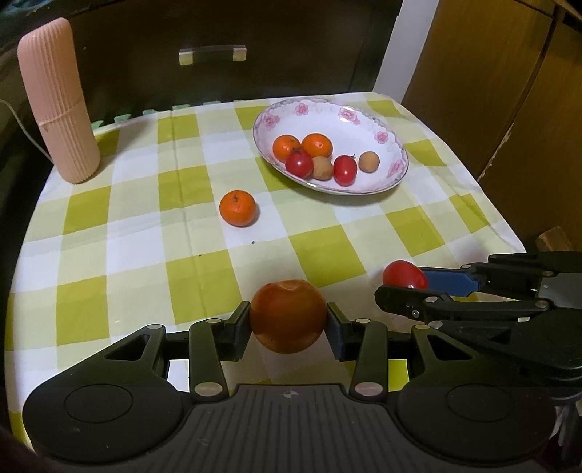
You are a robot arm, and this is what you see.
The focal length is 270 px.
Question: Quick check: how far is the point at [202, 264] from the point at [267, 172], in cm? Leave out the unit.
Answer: 12.9

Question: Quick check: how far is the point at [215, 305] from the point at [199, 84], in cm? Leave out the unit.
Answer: 31.1

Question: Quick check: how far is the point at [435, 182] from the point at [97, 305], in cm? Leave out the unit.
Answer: 40.2

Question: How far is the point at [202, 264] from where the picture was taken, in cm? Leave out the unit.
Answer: 21.6

